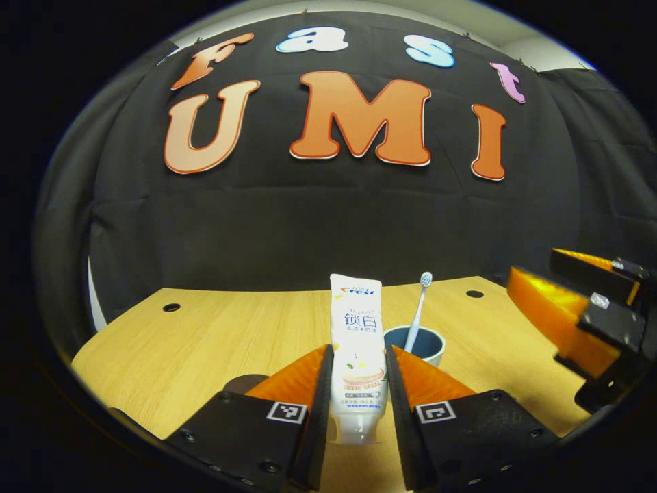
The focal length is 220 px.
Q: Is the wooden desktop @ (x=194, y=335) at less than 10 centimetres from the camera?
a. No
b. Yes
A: a
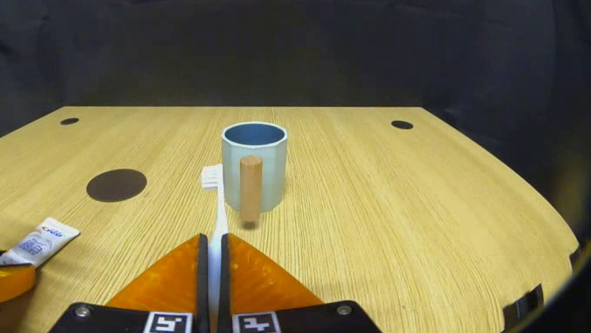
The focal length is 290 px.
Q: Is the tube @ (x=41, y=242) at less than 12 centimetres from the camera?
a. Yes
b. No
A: b
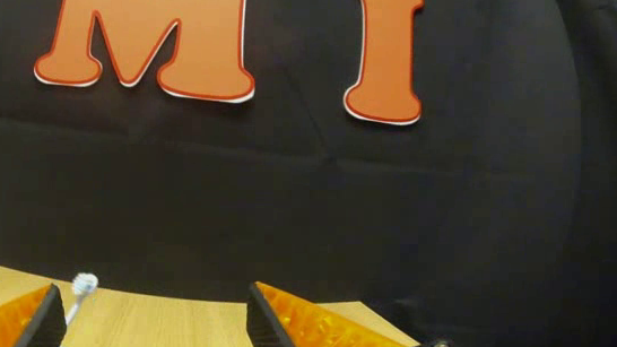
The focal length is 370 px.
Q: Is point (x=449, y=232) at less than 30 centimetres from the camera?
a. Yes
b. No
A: b
